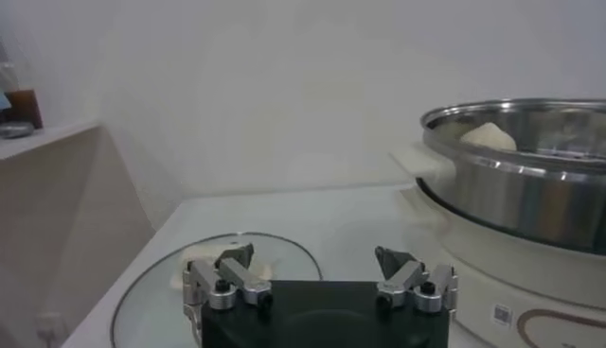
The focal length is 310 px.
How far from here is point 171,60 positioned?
66.4 centimetres

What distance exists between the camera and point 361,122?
0.69m

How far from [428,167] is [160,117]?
24.43 inches

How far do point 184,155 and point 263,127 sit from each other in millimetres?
207

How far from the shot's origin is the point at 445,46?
0.62 metres

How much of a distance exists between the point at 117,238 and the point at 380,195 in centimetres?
70.5

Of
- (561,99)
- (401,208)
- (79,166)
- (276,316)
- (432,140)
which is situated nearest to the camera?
(276,316)

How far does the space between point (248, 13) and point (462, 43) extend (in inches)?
17.05

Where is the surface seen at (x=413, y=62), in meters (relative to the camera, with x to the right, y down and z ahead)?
(0.224, -0.231, 0.637)

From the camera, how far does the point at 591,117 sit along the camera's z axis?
0.41m

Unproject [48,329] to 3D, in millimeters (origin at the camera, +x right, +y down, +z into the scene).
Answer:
(-814, 491, 982)

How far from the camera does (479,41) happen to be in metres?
0.61

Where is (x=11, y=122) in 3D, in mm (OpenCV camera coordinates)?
(-540, -98, 569)

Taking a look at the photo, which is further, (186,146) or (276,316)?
(186,146)

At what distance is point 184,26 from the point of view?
2.093 feet

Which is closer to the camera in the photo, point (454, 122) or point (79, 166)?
point (454, 122)

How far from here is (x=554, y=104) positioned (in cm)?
42.2

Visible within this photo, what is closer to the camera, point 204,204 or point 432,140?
point 432,140

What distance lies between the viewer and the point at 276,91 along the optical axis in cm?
67.5

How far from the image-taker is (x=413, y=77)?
0.65 meters

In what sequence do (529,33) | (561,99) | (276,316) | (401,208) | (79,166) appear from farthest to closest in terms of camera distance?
(79,166) > (529,33) > (561,99) > (401,208) > (276,316)

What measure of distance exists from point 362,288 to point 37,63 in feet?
2.84

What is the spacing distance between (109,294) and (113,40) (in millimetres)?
516
